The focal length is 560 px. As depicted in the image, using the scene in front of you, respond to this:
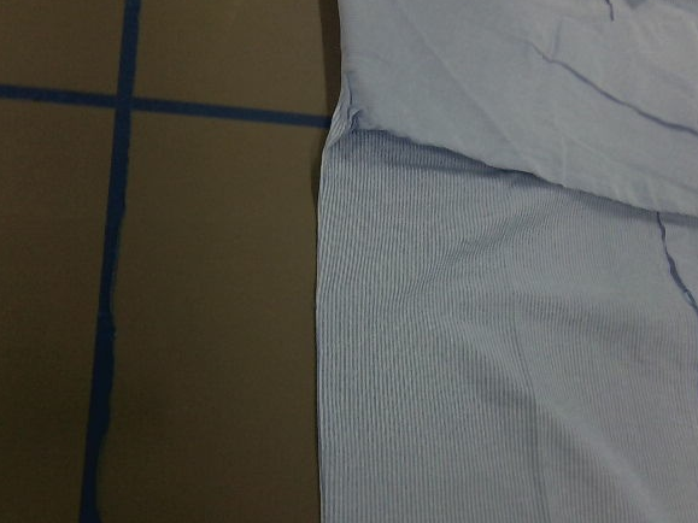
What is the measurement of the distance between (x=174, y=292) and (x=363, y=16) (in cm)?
25.1

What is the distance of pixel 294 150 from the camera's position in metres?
0.356

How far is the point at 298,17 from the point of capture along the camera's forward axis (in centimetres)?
39.7

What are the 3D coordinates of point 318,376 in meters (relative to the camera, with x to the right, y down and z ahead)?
(-0.017, 0.063, 0.308)

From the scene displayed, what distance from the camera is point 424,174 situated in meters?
0.371

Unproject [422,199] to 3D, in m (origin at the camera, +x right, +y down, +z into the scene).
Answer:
(0.048, -0.040, 0.364)

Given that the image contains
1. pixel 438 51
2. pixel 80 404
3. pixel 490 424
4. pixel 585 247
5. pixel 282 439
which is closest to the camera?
pixel 80 404

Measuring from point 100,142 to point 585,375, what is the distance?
326 mm

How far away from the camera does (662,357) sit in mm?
376

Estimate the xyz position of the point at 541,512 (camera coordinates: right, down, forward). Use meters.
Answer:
(0.109, 0.142, 0.320)

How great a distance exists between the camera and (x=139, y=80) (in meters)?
0.343

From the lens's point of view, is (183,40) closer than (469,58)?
Yes

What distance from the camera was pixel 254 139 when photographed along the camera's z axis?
35.2cm

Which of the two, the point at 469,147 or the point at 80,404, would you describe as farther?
the point at 469,147

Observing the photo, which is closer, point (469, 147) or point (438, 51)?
point (469, 147)

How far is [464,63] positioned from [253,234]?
21.7 centimetres

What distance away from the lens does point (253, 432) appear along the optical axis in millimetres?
291

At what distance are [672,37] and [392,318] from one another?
40.4 cm

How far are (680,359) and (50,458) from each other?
38.3 cm

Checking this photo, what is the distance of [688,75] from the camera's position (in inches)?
19.69

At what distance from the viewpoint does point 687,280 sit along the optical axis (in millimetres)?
408

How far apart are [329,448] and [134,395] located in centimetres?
10.4

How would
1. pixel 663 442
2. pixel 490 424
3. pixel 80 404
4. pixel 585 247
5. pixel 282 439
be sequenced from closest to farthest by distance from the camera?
1. pixel 80 404
2. pixel 282 439
3. pixel 490 424
4. pixel 663 442
5. pixel 585 247
